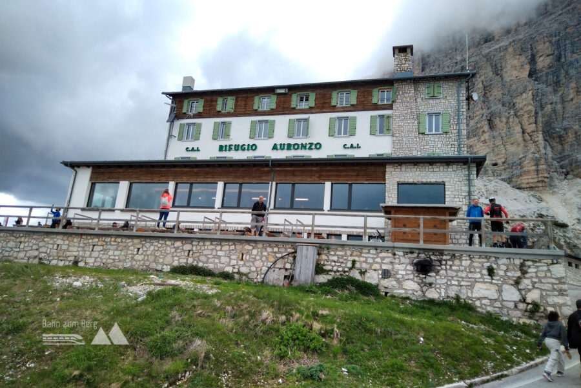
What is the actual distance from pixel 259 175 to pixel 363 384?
1448cm

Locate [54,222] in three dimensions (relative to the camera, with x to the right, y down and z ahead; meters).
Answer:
(-12.18, 1.45, 19.36)

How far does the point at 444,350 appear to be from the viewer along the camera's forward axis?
8828mm

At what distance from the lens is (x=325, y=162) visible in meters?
19.9

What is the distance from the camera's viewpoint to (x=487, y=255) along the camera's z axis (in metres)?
12.2

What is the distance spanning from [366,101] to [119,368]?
24.0 m

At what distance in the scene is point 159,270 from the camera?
15.4m

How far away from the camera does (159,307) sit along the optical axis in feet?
31.5

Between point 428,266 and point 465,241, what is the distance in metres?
5.74

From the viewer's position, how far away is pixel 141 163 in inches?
885

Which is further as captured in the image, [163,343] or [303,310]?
[303,310]

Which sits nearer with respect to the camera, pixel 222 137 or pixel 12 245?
pixel 12 245

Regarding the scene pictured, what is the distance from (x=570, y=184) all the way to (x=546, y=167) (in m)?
4.15

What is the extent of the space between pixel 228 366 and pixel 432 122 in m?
23.3

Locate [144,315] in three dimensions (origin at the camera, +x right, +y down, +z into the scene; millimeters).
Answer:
(-3569, 2970, 9156)

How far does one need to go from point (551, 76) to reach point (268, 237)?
81764 millimetres

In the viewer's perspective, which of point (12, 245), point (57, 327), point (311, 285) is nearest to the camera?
point (57, 327)

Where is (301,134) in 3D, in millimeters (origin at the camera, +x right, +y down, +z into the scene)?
(836, -4369, 27750)

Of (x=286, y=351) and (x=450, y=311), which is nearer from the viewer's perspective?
(x=286, y=351)

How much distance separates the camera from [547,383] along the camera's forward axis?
7930mm

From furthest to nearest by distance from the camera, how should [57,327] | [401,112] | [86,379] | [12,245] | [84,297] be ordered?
1. [401,112]
2. [12,245]
3. [84,297]
4. [57,327]
5. [86,379]

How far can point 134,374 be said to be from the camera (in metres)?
7.38

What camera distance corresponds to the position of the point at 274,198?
20328 mm
